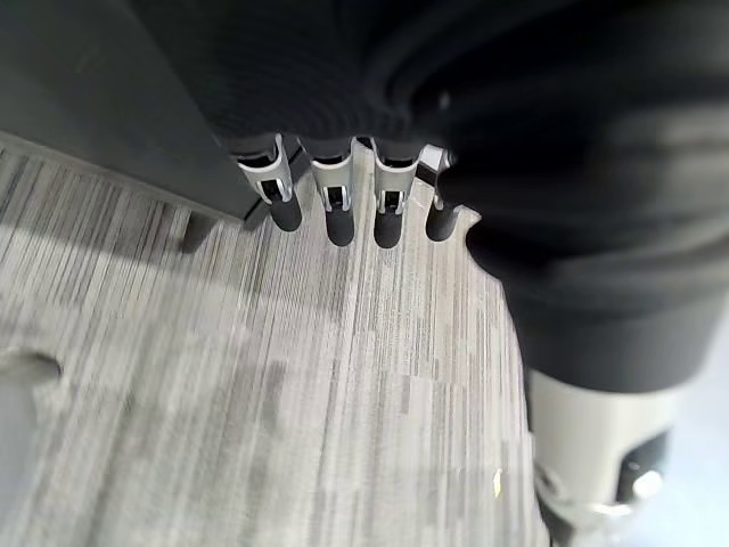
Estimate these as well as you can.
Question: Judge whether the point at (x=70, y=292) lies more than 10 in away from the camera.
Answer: Yes.

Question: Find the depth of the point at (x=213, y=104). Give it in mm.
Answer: 87 mm.

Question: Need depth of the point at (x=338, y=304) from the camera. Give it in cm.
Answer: 72.1 cm.

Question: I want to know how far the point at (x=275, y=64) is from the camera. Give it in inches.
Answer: 2.8 in.

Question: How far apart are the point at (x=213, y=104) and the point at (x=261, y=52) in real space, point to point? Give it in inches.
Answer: 1.0 in.

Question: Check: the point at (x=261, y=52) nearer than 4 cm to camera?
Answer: No.

